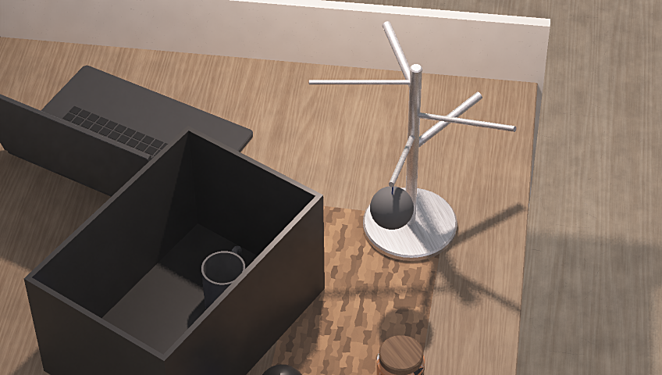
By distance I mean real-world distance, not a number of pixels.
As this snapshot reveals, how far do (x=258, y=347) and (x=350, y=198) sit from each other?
0.371m

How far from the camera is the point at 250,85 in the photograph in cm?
303.4

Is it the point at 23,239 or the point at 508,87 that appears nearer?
the point at 23,239

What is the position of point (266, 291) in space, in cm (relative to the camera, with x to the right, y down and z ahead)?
(-9.6, 15.4, 252.6)

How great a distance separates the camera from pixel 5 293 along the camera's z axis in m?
2.709

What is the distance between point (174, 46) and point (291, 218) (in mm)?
596

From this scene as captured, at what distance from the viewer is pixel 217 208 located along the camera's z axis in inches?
107.85

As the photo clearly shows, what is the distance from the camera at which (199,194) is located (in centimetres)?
274.4

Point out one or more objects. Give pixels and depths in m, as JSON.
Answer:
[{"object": "laptop", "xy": [109, 118], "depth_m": 2.962}]

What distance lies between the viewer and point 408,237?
276.6cm

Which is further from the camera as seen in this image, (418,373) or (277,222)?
(277,222)

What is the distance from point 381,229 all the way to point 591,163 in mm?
1257

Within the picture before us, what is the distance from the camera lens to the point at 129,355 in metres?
2.394

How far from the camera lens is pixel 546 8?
428.8cm

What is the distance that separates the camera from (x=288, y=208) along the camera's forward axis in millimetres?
2615

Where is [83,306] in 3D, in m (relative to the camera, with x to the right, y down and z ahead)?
(-0.380, 0.183, 2.606)

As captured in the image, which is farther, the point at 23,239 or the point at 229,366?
the point at 23,239

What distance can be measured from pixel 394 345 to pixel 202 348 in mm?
289
